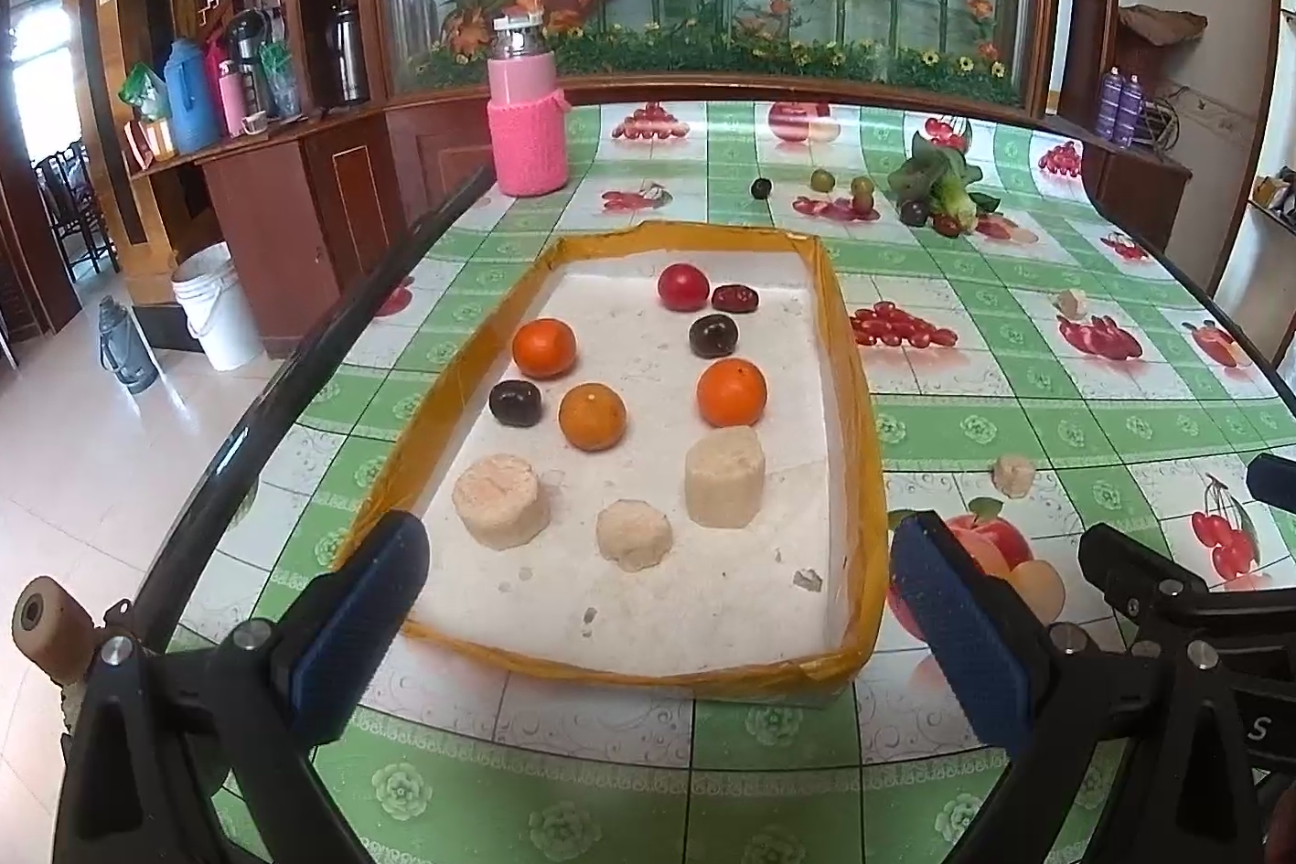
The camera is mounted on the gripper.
Physically, between the white bucket at x=207, y=285 and the dull orange fruit at x=541, y=346, the wider object is the white bucket.
direction to move the white bucket at x=207, y=285 to reach the dull orange fruit at x=541, y=346, left or right: right
toward the white bucket at x=207, y=285, the camera-relative depth direction for the dull orange fruit at x=541, y=346: farther
